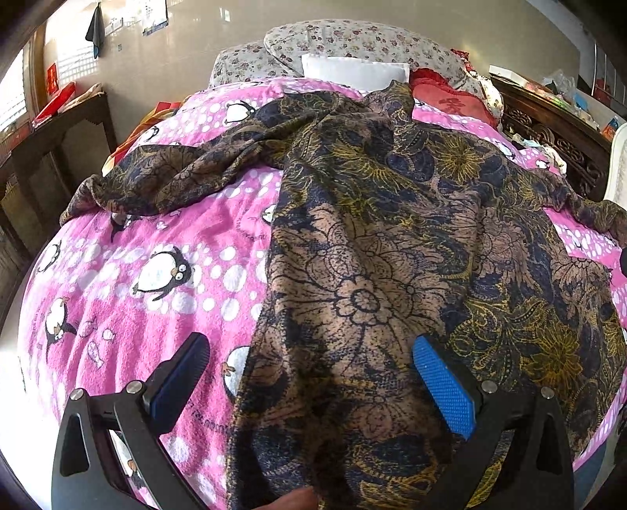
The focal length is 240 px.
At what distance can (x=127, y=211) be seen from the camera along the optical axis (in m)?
0.178

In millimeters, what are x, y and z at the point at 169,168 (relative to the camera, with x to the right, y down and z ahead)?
(-158, -105, 218)

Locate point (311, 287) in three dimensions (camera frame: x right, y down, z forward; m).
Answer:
(-0.001, 0.013, 0.135)

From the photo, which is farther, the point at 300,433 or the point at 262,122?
the point at 262,122

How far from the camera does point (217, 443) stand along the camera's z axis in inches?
3.45

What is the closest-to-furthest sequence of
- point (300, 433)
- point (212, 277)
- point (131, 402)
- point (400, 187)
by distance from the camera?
point (131, 402) < point (300, 433) < point (212, 277) < point (400, 187)

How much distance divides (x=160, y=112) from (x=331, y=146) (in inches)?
28.50

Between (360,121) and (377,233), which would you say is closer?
(377,233)

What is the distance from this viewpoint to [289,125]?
248 mm

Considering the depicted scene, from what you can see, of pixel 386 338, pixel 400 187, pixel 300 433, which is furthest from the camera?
pixel 400 187

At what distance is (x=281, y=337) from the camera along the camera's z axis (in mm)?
110

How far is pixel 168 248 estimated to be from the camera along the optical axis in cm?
17.4

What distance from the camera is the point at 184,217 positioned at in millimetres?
205

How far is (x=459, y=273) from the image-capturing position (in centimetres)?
16.5

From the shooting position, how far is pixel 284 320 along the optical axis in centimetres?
11.4

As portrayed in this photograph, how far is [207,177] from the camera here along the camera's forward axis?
225 millimetres

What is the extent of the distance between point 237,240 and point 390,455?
175 millimetres

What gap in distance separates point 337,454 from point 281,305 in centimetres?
8.0

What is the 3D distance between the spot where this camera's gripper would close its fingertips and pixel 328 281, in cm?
2.7

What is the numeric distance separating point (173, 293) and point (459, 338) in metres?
0.204

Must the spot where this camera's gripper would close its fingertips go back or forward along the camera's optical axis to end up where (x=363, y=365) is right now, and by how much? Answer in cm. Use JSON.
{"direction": "back", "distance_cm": 2.3}

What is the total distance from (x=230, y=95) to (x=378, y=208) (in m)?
0.324

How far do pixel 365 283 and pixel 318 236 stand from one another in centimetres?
4.8

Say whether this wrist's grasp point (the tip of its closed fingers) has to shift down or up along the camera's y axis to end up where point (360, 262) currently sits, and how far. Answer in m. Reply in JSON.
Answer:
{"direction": "up", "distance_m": 0.036}

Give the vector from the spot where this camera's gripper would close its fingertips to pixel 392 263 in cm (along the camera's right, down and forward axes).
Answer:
(5.6, -3.5, 3.1)

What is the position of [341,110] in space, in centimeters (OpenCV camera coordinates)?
(4.1, -21.1, 28.4)

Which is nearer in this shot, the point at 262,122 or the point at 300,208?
the point at 300,208
